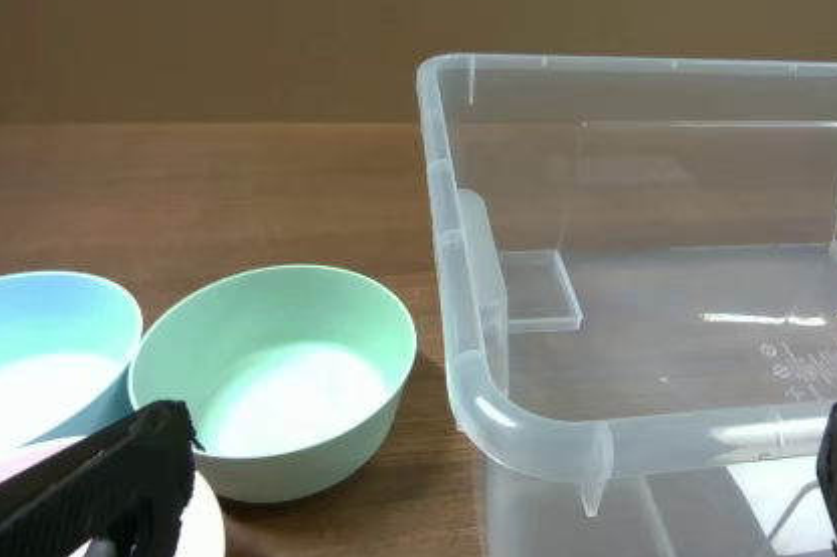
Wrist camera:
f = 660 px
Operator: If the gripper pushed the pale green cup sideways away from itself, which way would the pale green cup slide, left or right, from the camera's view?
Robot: left
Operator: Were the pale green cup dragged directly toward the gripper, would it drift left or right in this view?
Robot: right
